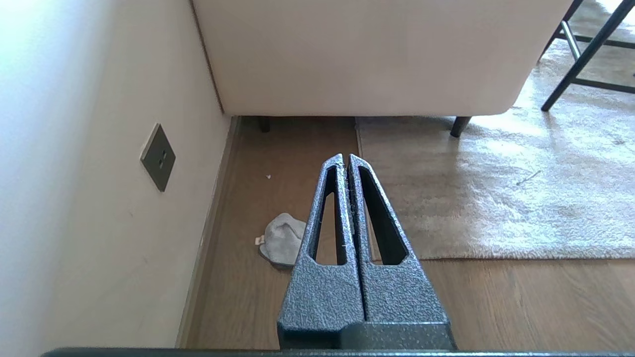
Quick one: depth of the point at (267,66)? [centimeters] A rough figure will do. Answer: 80cm
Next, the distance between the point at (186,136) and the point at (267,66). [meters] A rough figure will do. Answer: 0.28m
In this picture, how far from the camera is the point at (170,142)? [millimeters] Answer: 588mm
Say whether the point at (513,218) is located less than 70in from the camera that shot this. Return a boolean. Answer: true
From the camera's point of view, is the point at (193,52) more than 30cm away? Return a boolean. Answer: true
